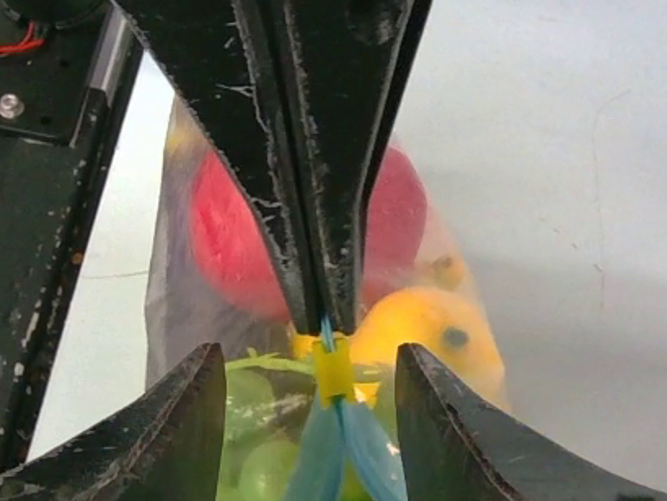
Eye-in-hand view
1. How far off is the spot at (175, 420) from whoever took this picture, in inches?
Roughly 3.9 inches
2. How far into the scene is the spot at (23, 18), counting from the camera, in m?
Roughly 0.419 meters
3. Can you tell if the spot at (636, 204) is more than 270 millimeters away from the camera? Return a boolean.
True
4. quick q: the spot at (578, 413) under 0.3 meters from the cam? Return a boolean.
False
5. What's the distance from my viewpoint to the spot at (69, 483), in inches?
Roughly 2.9 inches
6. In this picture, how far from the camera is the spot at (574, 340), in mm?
Roughly 426 millimeters
